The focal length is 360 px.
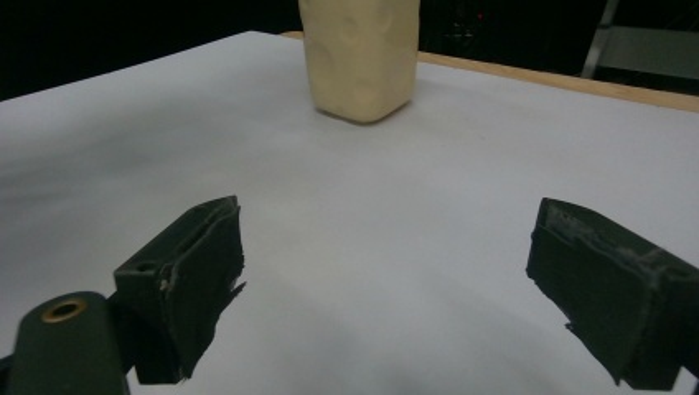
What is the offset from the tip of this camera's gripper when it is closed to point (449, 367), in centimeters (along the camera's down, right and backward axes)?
(6.6, 3.3, -3.8)

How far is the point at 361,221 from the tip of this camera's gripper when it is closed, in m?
0.114

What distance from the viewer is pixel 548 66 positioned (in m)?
1.488

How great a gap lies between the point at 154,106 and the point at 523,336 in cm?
41.2

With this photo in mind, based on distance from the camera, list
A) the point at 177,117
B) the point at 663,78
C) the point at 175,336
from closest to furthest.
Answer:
the point at 175,336, the point at 177,117, the point at 663,78

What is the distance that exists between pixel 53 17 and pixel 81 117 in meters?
0.360

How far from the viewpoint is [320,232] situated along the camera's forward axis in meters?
0.220

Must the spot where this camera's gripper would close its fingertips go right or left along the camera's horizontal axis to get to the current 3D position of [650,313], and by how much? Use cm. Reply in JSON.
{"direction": "right", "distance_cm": 4.4}

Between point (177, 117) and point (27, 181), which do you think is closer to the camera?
point (27, 181)

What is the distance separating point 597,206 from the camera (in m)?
0.223

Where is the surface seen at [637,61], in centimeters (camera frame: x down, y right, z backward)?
(-51.4, 109.1, -134.7)

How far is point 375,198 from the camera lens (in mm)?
243

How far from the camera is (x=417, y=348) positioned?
0.158 meters

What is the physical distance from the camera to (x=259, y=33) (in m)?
0.620

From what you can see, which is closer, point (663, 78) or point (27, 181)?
point (27, 181)

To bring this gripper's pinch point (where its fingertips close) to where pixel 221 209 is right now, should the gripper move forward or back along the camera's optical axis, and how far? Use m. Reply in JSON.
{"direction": "back", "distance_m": 0.028}

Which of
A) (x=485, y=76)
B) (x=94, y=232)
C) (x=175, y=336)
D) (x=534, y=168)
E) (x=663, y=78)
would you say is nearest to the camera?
(x=175, y=336)

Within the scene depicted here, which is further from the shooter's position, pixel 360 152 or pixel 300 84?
pixel 300 84

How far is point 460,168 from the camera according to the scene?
26.4 centimetres

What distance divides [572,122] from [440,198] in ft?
0.536

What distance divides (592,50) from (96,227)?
1.719 m

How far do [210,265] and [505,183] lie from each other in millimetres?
220

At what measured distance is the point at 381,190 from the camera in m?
0.250

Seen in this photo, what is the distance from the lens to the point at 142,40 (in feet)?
2.264

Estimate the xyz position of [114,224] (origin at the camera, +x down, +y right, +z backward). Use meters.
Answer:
(0.018, -0.156, -0.238)

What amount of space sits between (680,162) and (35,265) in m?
0.430

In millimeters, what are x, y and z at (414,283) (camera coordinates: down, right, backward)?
(45, 34, -186)
